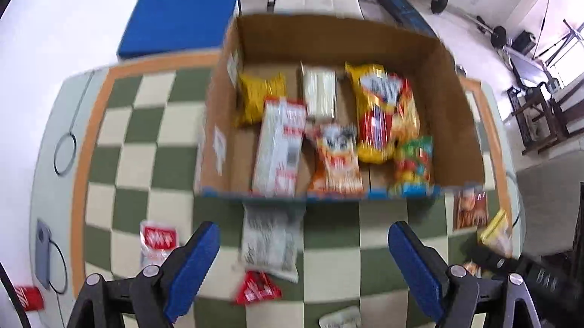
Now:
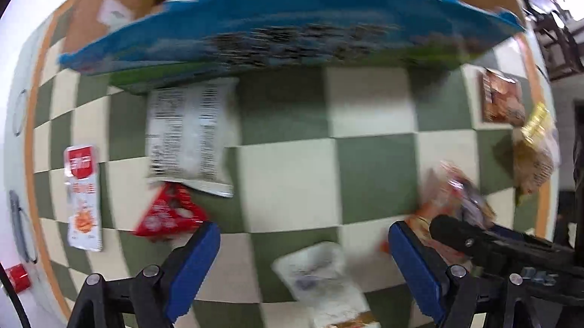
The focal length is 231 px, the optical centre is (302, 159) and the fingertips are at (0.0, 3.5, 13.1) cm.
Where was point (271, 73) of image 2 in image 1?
[326, 205]
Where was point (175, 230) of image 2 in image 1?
[260, 300]
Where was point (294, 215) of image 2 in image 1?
[332, 292]
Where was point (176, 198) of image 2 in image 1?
[263, 280]
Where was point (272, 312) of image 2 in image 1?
out of view
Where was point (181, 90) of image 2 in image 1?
[270, 211]
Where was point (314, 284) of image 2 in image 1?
out of view
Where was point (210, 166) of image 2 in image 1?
[286, 262]
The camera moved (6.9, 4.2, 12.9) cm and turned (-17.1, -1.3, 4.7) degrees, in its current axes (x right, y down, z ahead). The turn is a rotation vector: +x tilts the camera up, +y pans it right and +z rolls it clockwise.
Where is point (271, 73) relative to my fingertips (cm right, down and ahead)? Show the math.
Same point in image 1: (326, 205)
Lens distortion: small
With the camera's turn undone = (326, 205) rotated by (17.1, 1.3, -4.7) degrees = (332, 133)
Parallax in x = 332 - 271 = 61 px
Pixels from centre = 332 - 302 = 30 px
Depth = (focal length * move right - pixels from centre * move ahead) / parallax = (231 * 6.9 - 30 * 12.9) / 61 = (1593.9 - 387) / 61 = 1206.9 / 61 = 19.8 cm
Right of the camera ~ -2.8 cm
Down from the camera ~ -7.8 cm
From the fingertips = (right, down, depth) - fingertips = (-2.8, -7.8, 19.8) - (0.0, 3.5, 13.1) = (-2.8, -11.3, 6.7) cm
Between the fingers? no
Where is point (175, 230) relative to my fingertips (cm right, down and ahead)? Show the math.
Same point in image 1: (260, 300)
Lens distortion: too large to triangulate
Depth ~ 16.4 cm
Right of the camera ~ -10.5 cm
Down from the camera ~ 5.9 cm
From the fingertips = (right, down, depth) - fingertips = (-10.5, 5.9, 16.4) - (0.0, 3.5, 13.1) = (-10.5, 2.4, 3.3) cm
Between the fingers? no
